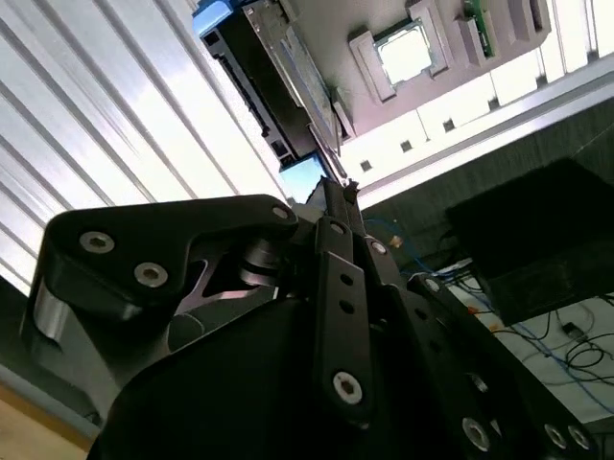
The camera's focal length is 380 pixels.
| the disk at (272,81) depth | 16.4 centimetres. |
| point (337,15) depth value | 27.6 centimetres. |
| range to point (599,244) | 93.3 centimetres. |
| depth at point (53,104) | 32.1 centimetres. |
